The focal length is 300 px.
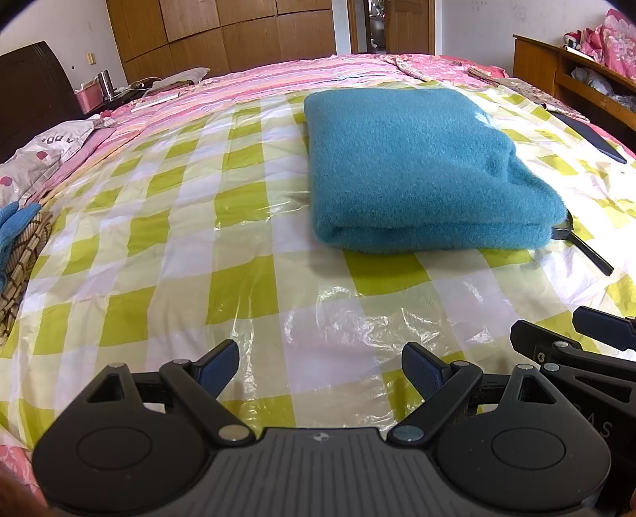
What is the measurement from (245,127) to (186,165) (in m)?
0.135

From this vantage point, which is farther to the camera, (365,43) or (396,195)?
(365,43)

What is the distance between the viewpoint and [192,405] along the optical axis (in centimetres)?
6.8

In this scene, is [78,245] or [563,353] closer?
[563,353]

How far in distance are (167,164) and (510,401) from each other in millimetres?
483

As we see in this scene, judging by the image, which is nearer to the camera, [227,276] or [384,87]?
[227,276]

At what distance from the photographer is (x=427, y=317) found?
0.190m

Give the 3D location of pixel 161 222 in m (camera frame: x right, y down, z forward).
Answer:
(-0.177, -0.060, 0.292)

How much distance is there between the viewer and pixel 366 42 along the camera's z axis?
10.569ft

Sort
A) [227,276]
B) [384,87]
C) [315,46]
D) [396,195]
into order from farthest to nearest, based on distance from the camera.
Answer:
[315,46] → [384,87] → [227,276] → [396,195]

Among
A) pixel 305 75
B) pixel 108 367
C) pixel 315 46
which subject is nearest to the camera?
pixel 108 367

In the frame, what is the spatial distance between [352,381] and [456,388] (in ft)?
0.320

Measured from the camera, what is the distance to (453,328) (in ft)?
0.599

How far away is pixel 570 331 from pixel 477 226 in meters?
0.114

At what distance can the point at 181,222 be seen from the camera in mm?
287

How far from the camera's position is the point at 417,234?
212 mm

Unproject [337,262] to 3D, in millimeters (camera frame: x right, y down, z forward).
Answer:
(13, -11, 230)

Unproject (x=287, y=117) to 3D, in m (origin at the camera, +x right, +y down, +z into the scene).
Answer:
(-0.055, -0.267, 0.447)

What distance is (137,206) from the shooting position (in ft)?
1.049

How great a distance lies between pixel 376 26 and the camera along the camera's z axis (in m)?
3.053

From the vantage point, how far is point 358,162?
0.707 ft

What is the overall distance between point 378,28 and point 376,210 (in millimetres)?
4657

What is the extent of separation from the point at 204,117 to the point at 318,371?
0.619 m
